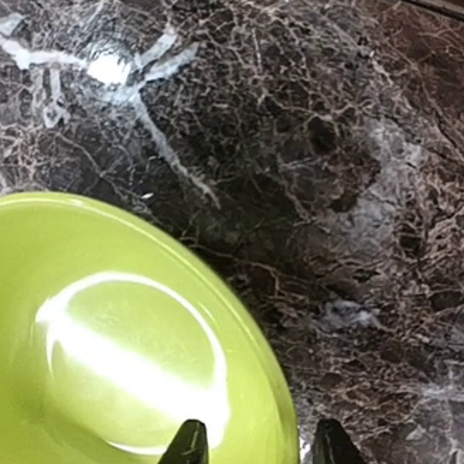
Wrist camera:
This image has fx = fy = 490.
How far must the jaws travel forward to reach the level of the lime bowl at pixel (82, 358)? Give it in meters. 0.042
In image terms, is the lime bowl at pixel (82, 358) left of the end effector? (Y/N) Y.
